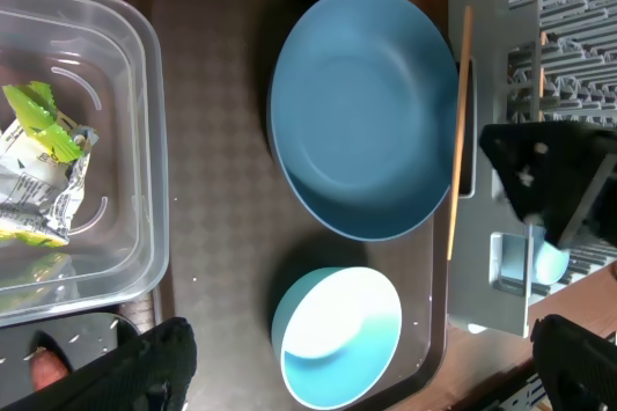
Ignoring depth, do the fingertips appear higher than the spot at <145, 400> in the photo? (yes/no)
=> Yes.
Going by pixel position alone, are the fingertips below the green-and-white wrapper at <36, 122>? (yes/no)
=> Yes.
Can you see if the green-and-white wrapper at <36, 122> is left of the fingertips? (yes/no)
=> Yes.
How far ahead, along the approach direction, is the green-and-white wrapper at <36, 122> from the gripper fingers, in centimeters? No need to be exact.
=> Looks like 11 centimeters.
